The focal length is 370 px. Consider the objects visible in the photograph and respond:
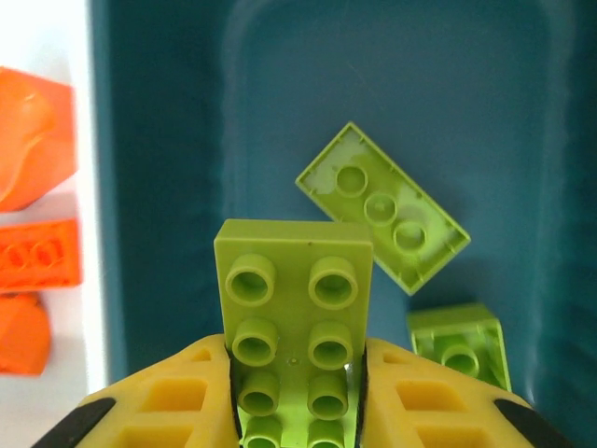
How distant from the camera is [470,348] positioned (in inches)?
5.30

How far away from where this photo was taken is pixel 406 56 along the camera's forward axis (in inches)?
5.69

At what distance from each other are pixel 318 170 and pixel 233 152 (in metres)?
0.040

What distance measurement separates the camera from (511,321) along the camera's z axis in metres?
0.150

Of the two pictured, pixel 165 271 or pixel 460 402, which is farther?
pixel 165 271

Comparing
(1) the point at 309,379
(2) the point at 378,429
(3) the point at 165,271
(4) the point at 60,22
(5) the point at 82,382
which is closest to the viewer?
(2) the point at 378,429

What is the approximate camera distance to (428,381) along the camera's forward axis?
0.069 meters

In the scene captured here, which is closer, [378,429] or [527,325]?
[378,429]

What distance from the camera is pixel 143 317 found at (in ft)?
0.403

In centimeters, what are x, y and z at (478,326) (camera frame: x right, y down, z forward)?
(6.4, 3.8, 13.2)

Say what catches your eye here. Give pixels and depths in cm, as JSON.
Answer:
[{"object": "yellow-green lego", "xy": [294, 280], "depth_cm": 7.5}, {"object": "dark teal bin", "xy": [168, 187], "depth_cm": 13.1}]

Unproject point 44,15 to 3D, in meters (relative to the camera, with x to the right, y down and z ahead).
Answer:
(-0.119, -0.095, 0.167)

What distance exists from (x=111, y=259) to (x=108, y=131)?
38mm

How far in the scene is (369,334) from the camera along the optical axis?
0.161 meters

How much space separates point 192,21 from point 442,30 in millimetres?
95

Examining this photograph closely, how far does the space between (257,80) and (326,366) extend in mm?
122

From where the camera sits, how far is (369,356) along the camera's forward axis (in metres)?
0.080

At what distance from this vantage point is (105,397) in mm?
63
